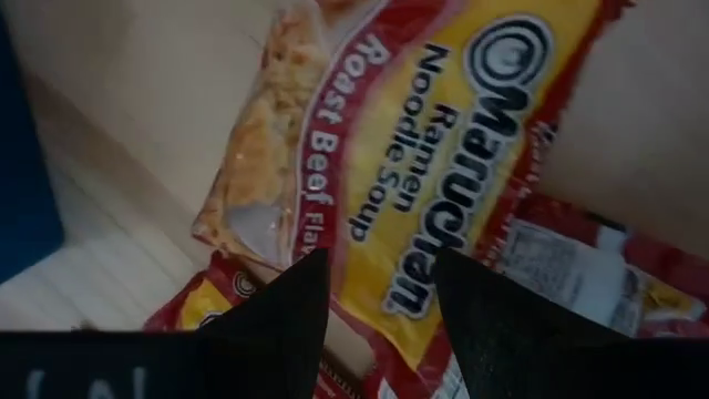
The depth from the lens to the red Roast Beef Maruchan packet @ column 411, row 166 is 12 cm.
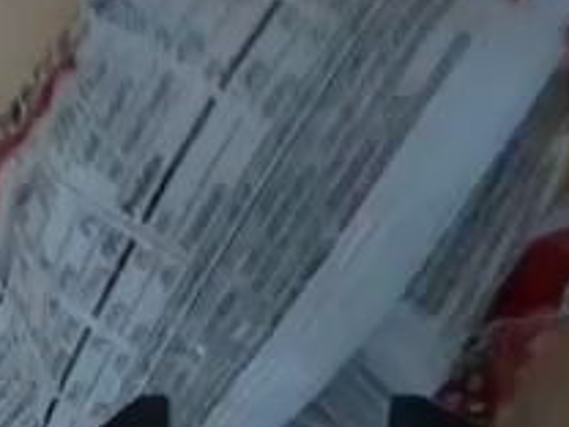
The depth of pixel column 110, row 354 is 13 cm.
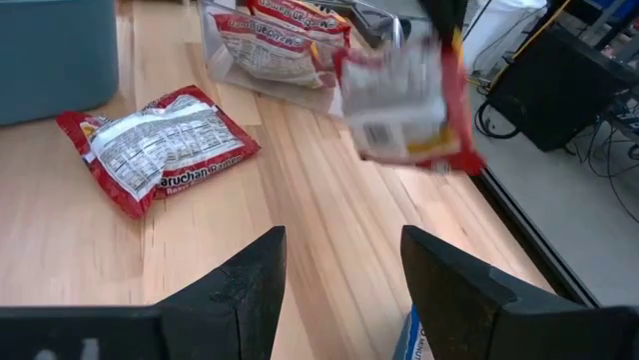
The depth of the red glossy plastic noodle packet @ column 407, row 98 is 24 cm.
